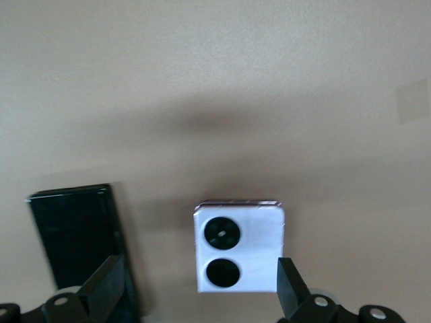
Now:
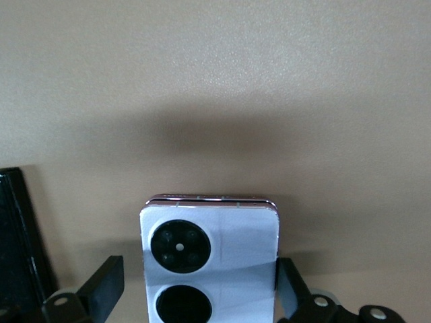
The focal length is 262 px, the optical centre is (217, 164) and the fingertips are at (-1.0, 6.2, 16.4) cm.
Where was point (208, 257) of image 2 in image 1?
[239, 239]
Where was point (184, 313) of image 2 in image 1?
[223, 276]
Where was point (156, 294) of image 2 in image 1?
[205, 264]
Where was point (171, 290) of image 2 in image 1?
[215, 261]
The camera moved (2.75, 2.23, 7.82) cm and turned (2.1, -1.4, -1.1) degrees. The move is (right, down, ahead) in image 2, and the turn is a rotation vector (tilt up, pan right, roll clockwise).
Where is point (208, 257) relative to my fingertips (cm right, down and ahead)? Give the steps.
In image 1: (239, 239)
Lens distortion: small
Corrected for the turn = (239, 239) rotated by (-2.1, 1.4, 1.1) degrees = (244, 250)
Shift in x = 244 - 208 = 36 px
Pixels from centre = 244 - 217 = 27 px
Depth = (focal length × move right - pixels from centre × move ahead) / shift = (262 × 2.75 - 27 × 7.82) / 36 = (720.5 - 211.14) / 36 = 509.36 / 36 = 14.1 cm
Right of the camera = (x - centre x) × depth / focal length = (208 - 217) × 14.1 / 262 = -0.5 cm
Down from the camera = (y - centre y) × depth / focal length = (257 - 164) × 14.1 / 262 = 5.0 cm
From the fingertips = (right, down, depth) - fingertips = (-0.5, 5.0, 14.1) - (-1.0, 6.2, 16.4) = (0.5, -1.2, -2.3) cm
Is that point where the fingertips would close? maybe
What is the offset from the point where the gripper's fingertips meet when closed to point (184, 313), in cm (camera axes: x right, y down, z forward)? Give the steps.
In image 1: (223, 276)
Lens distortion: small
Corrected for the turn = (223, 276) rotated by (-2.1, 1.4, 1.1) degrees = (227, 288)
Shift in x = 227 - 184 = 43 px
Pixels from centre = 227 - 217 = 10 px
Depth = (focal length × move right - pixels from centre × move ahead) / shift = (262 × 2.75 - 10 × 7.82) / 43 = (720.5 - 78.2) / 43 = 642.3 / 43 = 14.9 cm
Right of the camera = (x - centre x) × depth / focal length = (184 - 217) × 14.9 / 262 = -1.9 cm
Down from the camera = (y - centre y) × depth / focal length = (313 - 164) × 14.9 / 262 = 8.5 cm
From the fingertips = (right, down, depth) - fingertips = (-1.9, 8.5, 14.9) - (-1.0, 6.2, 16.4) = (-0.9, 2.3, -1.5) cm
Is that point where the fingertips would close? no
